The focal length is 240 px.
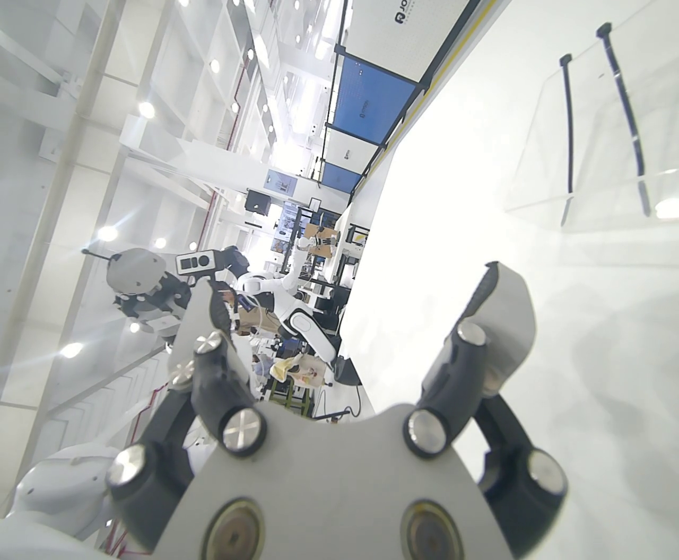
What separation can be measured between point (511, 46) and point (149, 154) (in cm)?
365.0

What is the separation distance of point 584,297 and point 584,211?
56 mm

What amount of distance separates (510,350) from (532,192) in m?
0.172

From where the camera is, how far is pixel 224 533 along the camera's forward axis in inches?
1.72

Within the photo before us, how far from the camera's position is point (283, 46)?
4.276m

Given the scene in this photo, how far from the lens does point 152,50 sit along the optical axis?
8.472 feet

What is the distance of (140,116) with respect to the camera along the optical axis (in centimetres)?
263.3

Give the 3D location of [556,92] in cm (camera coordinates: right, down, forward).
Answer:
(16.5, -14.0, 19.4)

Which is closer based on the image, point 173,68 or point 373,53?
point 373,53

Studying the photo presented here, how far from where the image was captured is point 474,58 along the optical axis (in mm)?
355

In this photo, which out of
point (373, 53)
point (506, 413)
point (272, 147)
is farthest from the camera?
point (272, 147)

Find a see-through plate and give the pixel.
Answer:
(595, 138)

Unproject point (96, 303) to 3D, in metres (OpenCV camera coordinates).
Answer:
(-3.367, 0.530, 3.043)

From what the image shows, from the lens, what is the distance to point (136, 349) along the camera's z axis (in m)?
3.929

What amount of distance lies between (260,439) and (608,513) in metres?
0.156

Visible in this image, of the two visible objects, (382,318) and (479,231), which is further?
(382,318)

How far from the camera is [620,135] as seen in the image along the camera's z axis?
0.140m

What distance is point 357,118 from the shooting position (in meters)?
3.105
